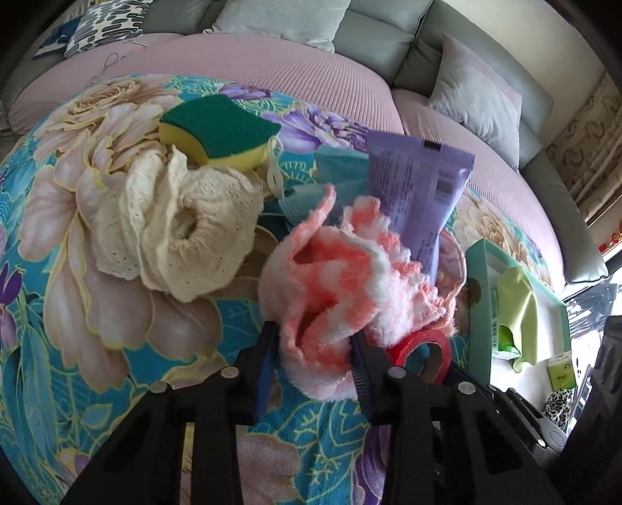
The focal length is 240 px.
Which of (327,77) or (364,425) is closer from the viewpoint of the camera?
(364,425)

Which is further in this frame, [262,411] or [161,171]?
[161,171]

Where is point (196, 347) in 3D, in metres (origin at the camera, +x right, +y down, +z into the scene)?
(-0.062, 0.044, 0.115)

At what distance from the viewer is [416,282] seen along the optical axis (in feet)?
0.398

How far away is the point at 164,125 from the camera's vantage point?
0.476 feet

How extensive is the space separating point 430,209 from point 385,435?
0.140 meters

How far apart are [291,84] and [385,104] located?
21.2cm

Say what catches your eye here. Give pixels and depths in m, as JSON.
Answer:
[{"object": "pink-covered grey sofa", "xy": [311, 78], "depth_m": 0.321}, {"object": "pink fluffy cloth", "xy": [341, 284], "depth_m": 0.098}, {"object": "sponge", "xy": [218, 132], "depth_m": 0.149}]

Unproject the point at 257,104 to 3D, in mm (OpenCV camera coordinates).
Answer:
(-62, -192, 228)

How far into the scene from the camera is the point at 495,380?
0.522 feet

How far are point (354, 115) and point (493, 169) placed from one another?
0.401 m

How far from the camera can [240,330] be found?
0.125 m

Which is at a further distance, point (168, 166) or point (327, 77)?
point (327, 77)

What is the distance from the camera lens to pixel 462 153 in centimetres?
9.9

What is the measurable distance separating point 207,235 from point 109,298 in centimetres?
7.8

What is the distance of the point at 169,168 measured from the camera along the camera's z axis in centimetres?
10.2

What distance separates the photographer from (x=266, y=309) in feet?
0.385

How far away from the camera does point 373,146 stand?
0.115 metres
